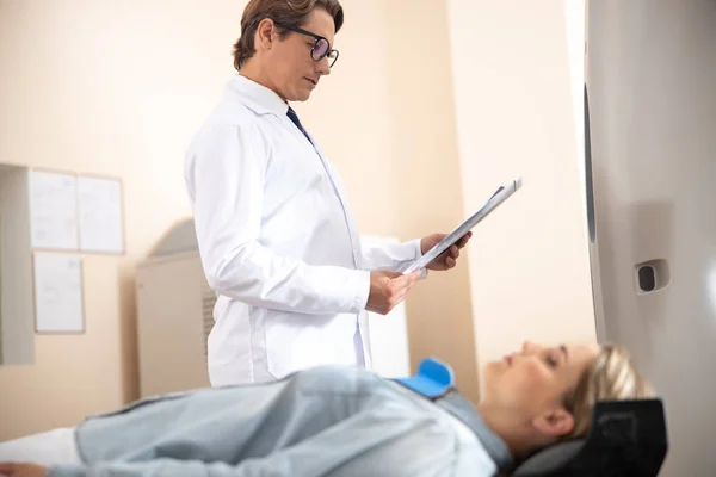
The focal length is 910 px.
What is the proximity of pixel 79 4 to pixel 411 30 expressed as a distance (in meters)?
1.30

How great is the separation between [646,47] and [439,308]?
1.89 metres

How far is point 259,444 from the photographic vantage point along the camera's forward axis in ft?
3.76

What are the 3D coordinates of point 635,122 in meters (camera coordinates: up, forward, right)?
(0.22, 1.70, 0.52)

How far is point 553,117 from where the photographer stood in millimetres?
3025

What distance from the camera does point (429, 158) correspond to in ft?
11.8

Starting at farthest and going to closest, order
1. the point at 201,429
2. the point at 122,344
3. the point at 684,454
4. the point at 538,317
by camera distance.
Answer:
the point at 122,344, the point at 538,317, the point at 684,454, the point at 201,429

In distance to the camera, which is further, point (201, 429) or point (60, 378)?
point (60, 378)

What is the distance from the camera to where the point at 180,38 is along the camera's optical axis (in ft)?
12.0

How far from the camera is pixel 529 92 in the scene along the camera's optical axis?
307 centimetres

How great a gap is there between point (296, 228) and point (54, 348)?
6.11 feet

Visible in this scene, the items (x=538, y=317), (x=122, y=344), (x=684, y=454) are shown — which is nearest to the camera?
(x=684, y=454)

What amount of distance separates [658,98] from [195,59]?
7.93 feet

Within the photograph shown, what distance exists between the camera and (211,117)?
65.6 inches

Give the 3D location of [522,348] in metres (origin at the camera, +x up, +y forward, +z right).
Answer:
(-0.14, 1.19, 0.22)

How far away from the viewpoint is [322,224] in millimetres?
1684

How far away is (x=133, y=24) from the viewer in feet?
11.5

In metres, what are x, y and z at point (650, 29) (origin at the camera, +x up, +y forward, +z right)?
(0.40, 1.72, 0.56)

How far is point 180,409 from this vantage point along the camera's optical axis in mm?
1187

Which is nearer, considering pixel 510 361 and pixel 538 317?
pixel 510 361

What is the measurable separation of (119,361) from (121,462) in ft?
7.80

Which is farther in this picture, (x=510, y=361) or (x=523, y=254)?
(x=523, y=254)

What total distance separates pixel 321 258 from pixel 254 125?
272 millimetres
